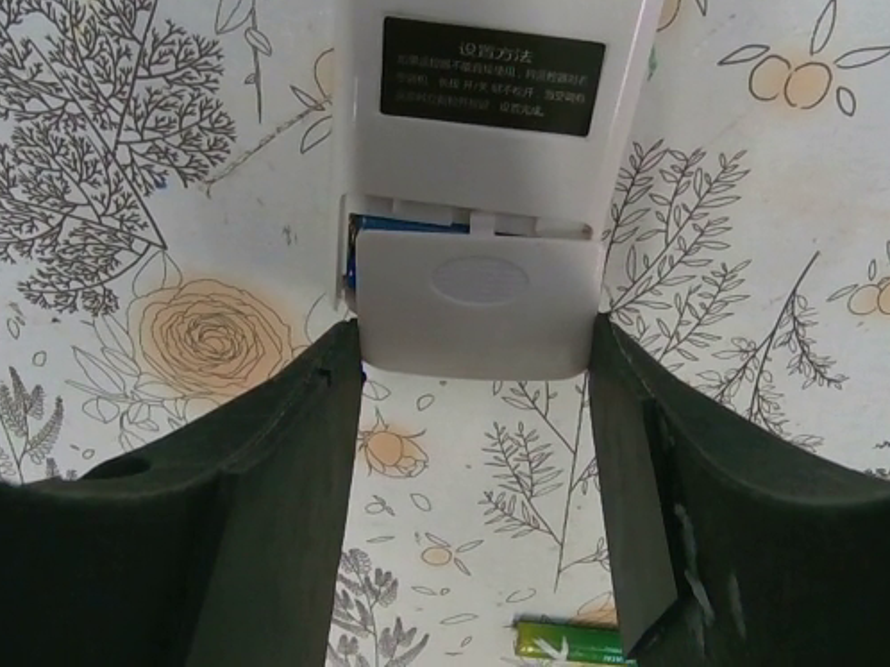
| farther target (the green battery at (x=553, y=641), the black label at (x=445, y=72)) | The green battery |
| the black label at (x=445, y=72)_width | 1.5 centimetres |
